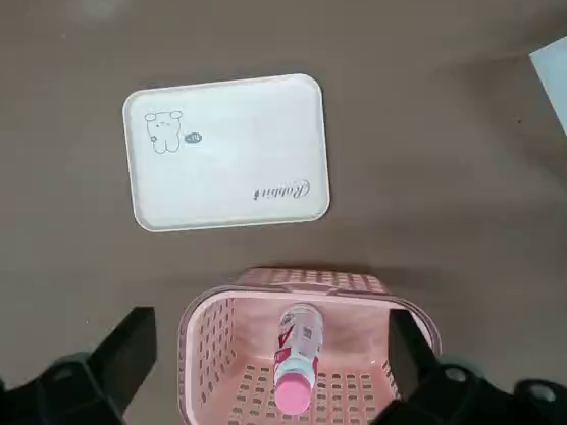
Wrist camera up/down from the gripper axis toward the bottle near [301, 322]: down
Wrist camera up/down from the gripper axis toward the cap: down
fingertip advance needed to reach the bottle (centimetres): 37
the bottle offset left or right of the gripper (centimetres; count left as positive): -1
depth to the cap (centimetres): 42
